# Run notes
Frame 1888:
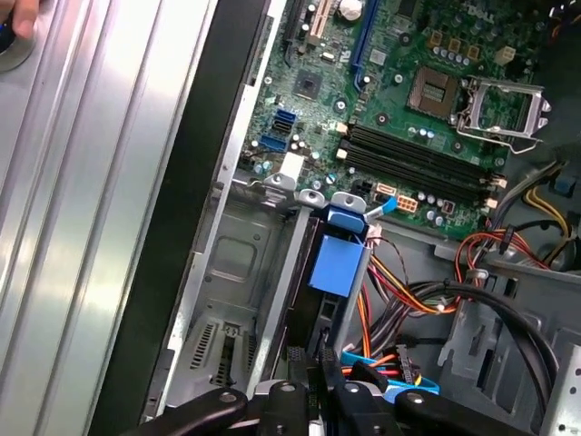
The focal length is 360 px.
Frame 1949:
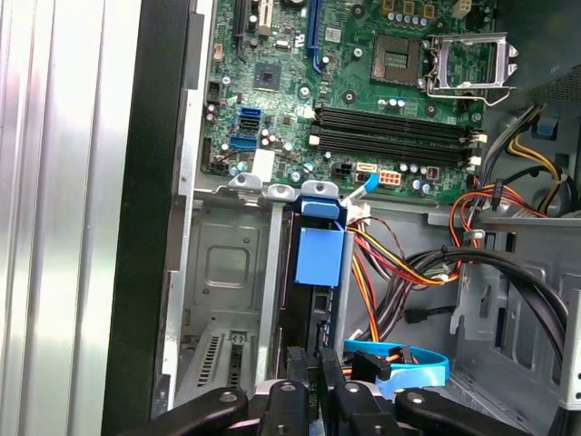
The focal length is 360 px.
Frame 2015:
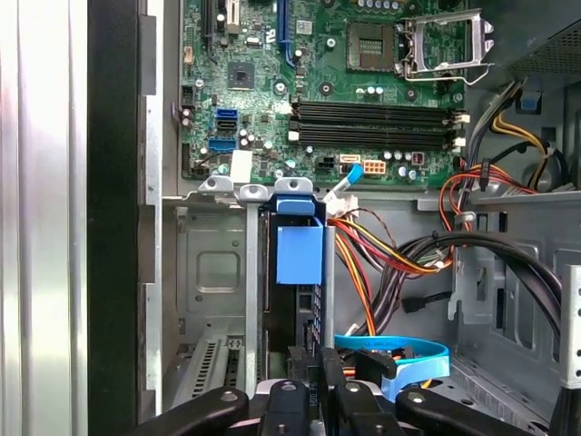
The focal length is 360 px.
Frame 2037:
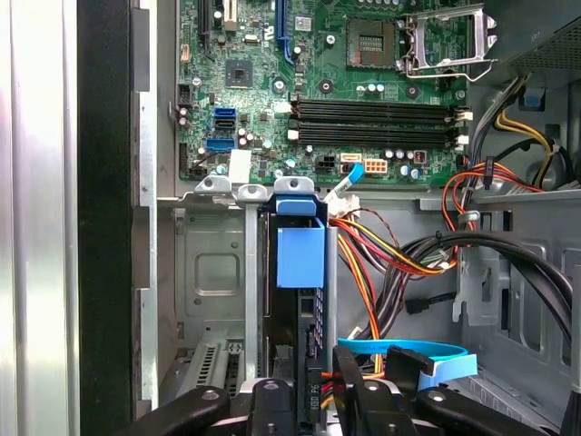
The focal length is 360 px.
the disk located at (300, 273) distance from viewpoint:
15.5 cm.
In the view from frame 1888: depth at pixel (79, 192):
31.0 cm.
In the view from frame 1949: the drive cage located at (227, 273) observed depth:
31.4 cm.
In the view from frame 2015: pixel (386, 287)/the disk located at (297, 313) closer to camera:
The disk located at (297, 313).
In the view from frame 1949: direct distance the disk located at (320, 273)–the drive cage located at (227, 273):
16.5 cm.
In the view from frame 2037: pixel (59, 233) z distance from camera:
29.4 cm.
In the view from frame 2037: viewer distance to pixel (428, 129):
29.9 cm.
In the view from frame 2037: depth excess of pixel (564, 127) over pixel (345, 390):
21.0 cm.
